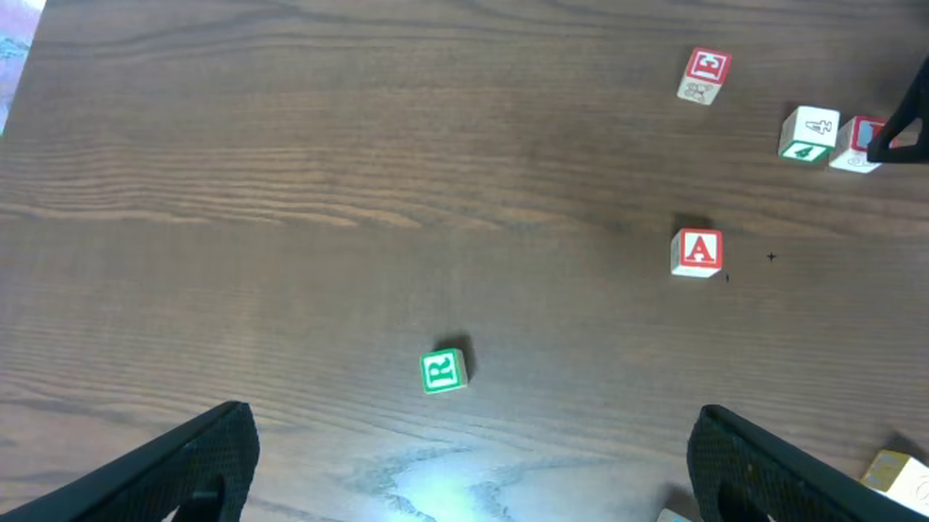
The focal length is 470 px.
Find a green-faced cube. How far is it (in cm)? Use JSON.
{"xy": [443, 370], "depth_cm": 36.3}
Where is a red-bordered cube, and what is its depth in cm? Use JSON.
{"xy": [698, 241], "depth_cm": 35.3}
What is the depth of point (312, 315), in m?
0.424
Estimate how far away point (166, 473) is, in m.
0.069
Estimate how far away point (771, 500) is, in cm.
7.0
